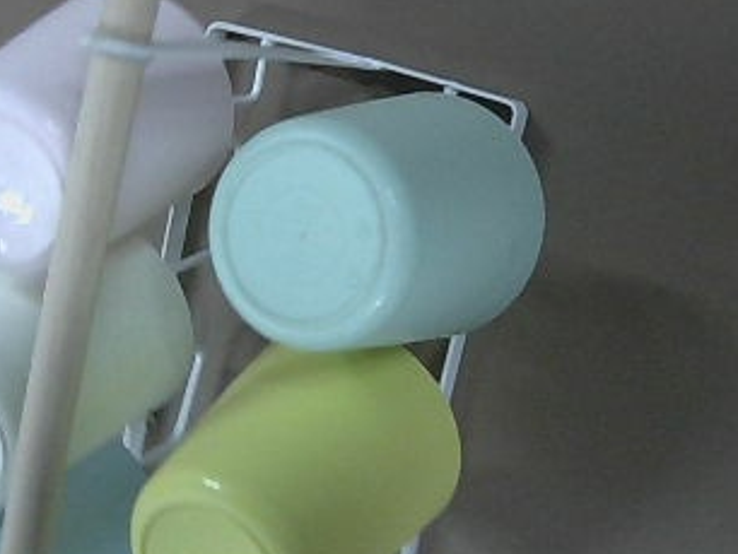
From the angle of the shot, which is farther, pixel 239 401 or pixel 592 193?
pixel 592 193

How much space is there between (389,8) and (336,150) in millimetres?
165

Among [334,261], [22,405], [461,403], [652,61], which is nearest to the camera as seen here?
[334,261]

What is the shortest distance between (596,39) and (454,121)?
115 mm

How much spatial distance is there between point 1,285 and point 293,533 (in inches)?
4.47

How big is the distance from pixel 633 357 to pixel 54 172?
0.718 feet

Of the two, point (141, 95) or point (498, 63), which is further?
point (498, 63)

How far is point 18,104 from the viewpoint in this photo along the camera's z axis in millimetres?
287

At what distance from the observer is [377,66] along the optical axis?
418 mm

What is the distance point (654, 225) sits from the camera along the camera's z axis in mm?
396

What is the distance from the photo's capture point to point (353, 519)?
30.5 cm

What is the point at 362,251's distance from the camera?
0.275m

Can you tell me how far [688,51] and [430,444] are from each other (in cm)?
16.3

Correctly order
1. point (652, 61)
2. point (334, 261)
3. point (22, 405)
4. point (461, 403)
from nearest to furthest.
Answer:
point (334, 261), point (22, 405), point (652, 61), point (461, 403)

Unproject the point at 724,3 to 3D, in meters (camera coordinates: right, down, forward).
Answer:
(0.120, -0.093, 0.378)

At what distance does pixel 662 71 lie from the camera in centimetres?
38.8

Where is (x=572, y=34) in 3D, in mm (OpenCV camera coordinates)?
(73, -86, 397)

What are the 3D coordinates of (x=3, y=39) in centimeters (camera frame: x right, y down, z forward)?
(-16.3, -10.6, 49.0)

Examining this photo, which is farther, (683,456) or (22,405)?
(683,456)

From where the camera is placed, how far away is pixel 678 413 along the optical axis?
0.403 metres

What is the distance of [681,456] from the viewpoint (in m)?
0.405

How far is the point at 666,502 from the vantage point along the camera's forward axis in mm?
409

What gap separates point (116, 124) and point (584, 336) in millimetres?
202
